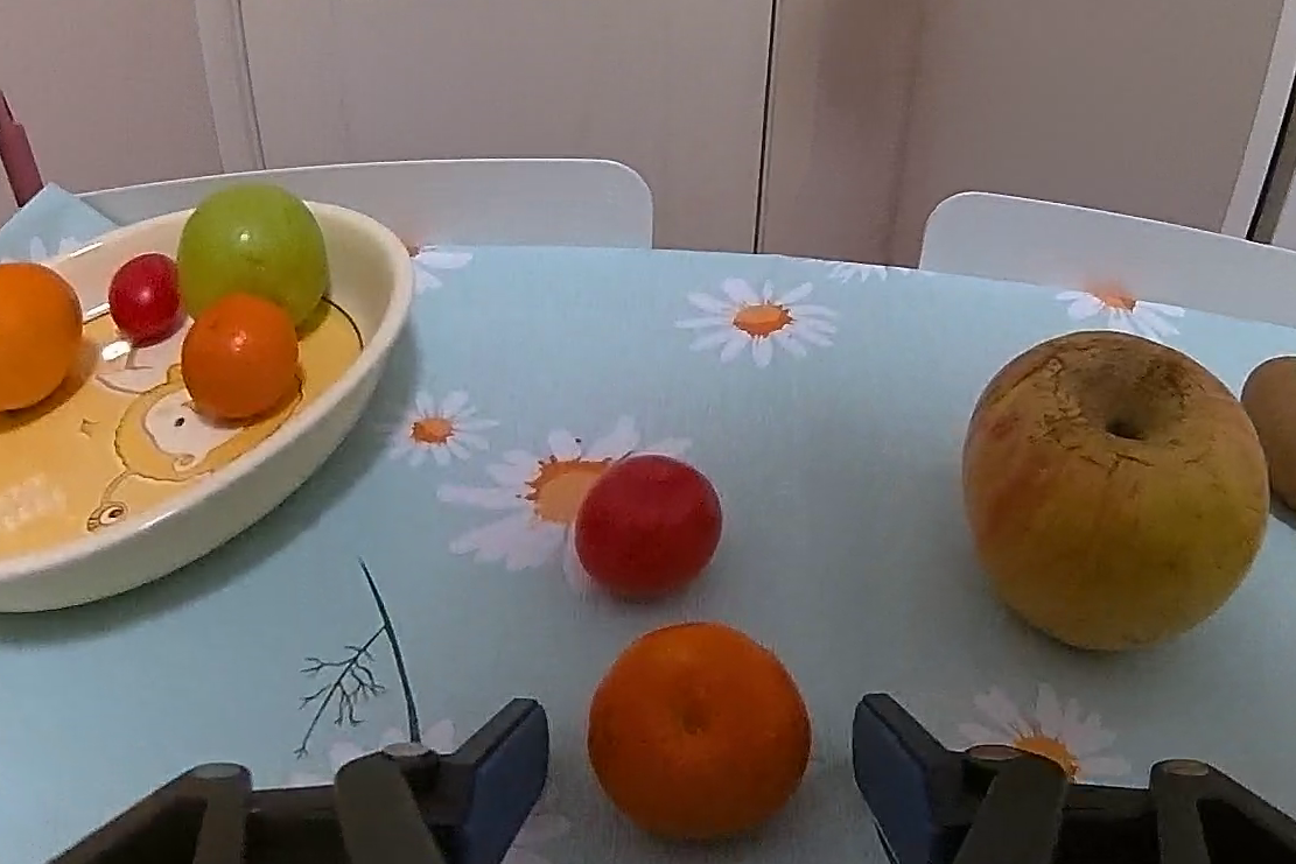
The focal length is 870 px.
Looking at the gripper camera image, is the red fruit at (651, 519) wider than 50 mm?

nope

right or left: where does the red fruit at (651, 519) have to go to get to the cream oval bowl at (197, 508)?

left

